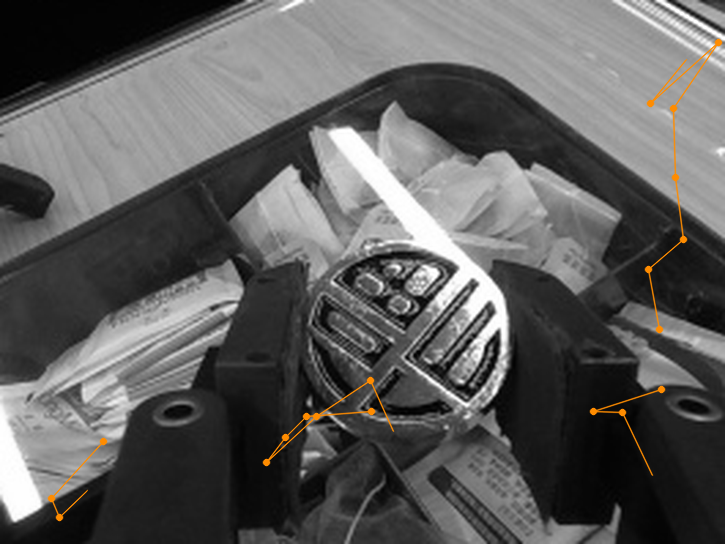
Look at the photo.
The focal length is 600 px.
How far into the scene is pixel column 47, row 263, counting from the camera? roughly 220 millimetres
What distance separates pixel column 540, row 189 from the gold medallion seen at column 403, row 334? roughly 161 millimetres
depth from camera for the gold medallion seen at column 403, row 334 roughly 88 millimetres
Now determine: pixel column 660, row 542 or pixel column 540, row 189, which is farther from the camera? pixel column 540, row 189
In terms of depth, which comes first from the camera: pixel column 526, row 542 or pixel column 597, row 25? pixel column 526, row 542
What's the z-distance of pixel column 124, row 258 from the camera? roughly 239 millimetres
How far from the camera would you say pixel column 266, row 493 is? roughly 73 millimetres
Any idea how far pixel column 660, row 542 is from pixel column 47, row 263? roughly 219 millimetres
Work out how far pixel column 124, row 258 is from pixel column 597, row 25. roughly 308 millimetres
